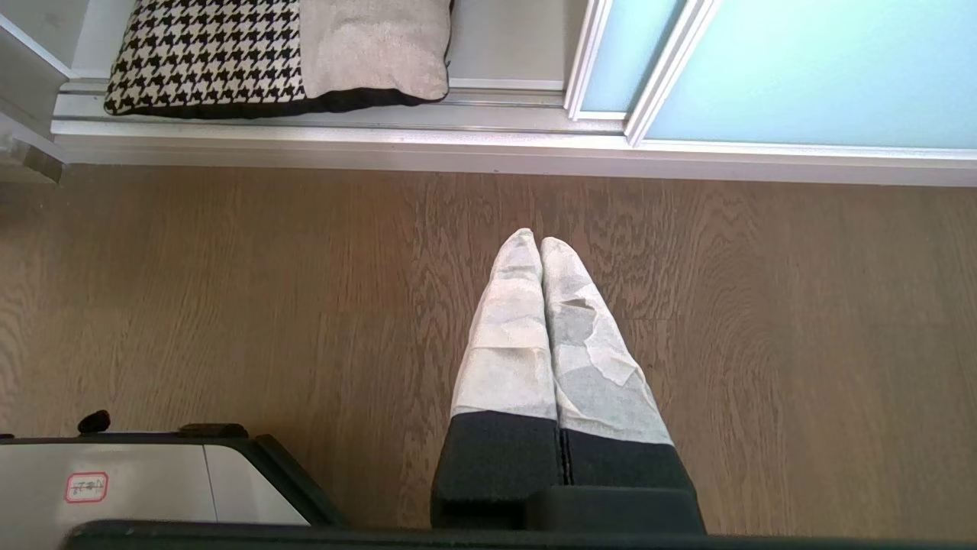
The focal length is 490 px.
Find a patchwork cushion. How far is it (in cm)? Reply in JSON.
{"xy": [275, 53], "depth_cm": 57.9}
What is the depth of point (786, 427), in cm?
66.2
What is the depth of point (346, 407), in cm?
66.3
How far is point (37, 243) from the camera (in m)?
0.71
